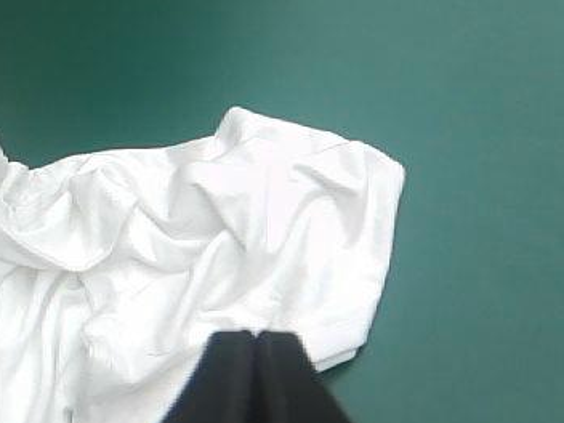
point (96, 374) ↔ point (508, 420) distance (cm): 20.4
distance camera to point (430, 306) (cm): 42.1
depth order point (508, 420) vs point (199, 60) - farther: point (199, 60)
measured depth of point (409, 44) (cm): 49.9
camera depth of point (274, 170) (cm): 45.7
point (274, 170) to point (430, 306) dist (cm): 11.5
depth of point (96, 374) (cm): 40.0
